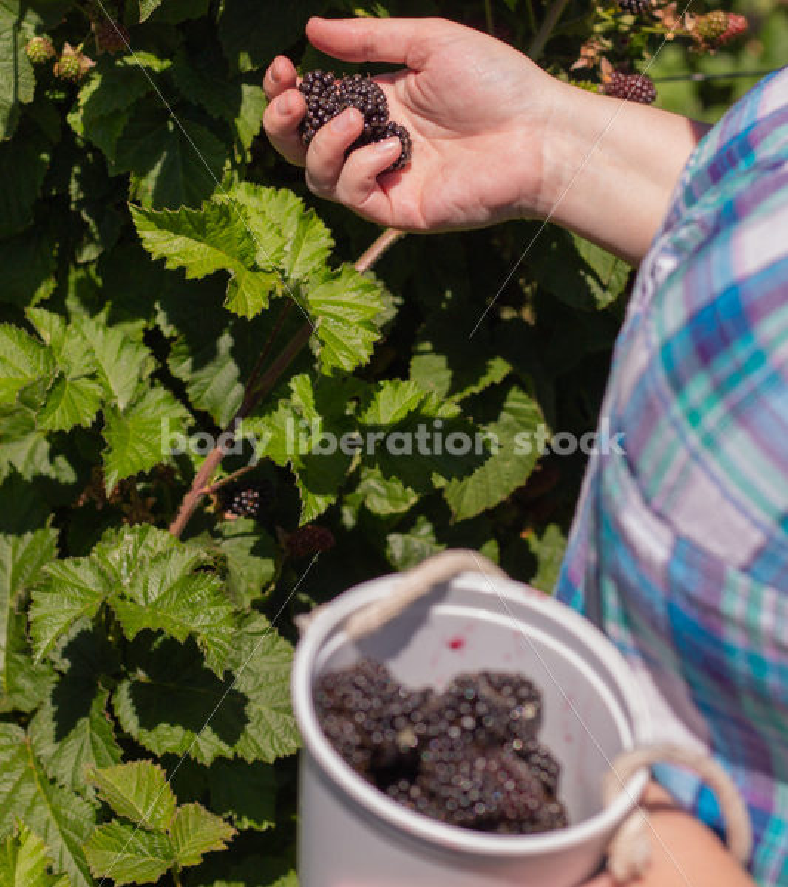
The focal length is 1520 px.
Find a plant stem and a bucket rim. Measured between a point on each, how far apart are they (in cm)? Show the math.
Plant stem: pixel (265, 388), depth ~ 93.5 cm
Bucket rim: pixel (430, 825), depth ~ 55.6 cm
Offset across the image ~ 19.6 cm
Depth offset = 93.5 - 55.6 = 37.9 cm
Distance = sqrt(offset across the image**2 + depth offset**2) = sqrt(19.6**2 + 37.9**2) = 42.7 cm
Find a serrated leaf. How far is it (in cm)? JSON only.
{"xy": [203, 695], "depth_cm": 98.8}
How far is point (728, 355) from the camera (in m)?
0.602
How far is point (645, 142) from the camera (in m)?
0.852
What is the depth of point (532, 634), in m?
0.632
